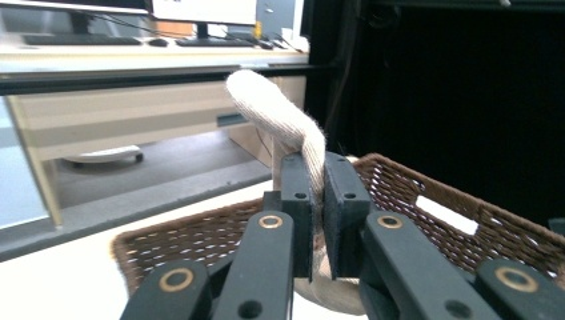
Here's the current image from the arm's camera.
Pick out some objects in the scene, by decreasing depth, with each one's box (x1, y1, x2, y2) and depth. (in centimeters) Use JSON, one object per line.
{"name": "black keyboard", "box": [176, 39, 255, 47], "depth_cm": 150.8}
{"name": "black computer mouse", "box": [147, 37, 168, 47], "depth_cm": 142.9}
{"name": "black keyboard", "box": [23, 33, 141, 45], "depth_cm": 127.8}
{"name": "office desk", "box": [0, 35, 308, 224], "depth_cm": 113.8}
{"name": "brown wicker basket", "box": [113, 153, 565, 293], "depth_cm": 31.6}

